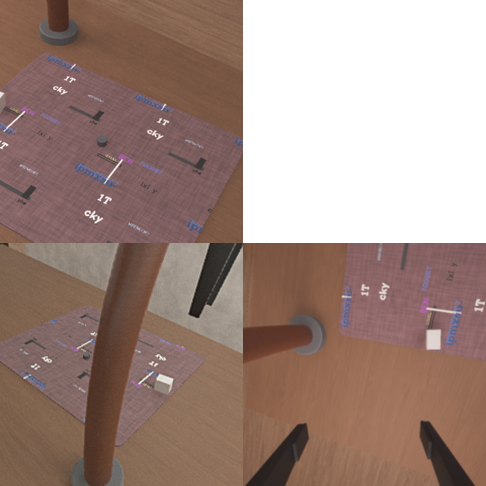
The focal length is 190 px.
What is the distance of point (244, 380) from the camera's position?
1454 mm

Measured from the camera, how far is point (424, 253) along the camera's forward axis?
0.344 meters

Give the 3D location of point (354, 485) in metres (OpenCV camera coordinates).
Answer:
(-0.072, 0.922, 1.411)

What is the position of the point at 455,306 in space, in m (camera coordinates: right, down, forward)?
(0.176, -0.111, 0.349)

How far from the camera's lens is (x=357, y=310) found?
0.397 m

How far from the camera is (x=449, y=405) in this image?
394mm

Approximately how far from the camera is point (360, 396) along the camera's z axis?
440 millimetres

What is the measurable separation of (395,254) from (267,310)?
0.319 meters

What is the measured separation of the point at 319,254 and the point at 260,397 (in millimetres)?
390

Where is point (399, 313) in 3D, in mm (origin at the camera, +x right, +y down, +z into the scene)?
(73, -104, 377)

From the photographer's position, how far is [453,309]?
0.351 m

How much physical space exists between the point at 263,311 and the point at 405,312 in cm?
33.9

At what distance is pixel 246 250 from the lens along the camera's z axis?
122.4cm

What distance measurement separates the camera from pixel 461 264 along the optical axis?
33.3 centimetres

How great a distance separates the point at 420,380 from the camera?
39.7 centimetres

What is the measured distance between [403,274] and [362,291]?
8.7 cm
